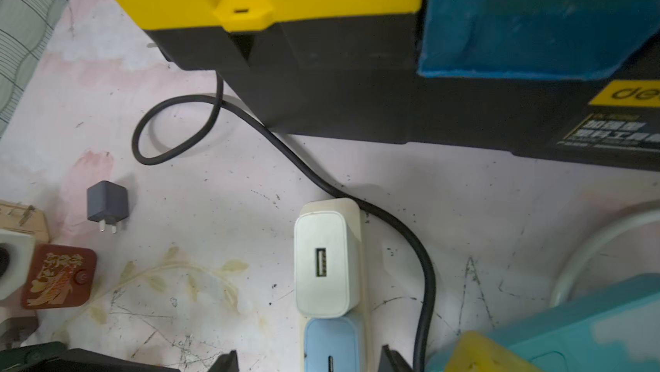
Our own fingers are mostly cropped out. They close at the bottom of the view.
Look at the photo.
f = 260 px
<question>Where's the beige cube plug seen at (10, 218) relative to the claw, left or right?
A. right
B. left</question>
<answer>B</answer>
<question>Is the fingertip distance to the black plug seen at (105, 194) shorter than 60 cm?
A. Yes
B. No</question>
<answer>A</answer>
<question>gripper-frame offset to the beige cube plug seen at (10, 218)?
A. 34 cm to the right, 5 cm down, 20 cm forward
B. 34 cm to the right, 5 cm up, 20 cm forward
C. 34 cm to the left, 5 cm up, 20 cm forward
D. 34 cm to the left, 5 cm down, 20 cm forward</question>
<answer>D</answer>
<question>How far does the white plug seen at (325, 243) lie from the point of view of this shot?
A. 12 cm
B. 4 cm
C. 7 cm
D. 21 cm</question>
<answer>A</answer>
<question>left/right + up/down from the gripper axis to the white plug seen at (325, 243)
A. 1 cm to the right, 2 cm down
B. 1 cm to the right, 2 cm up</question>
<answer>B</answer>
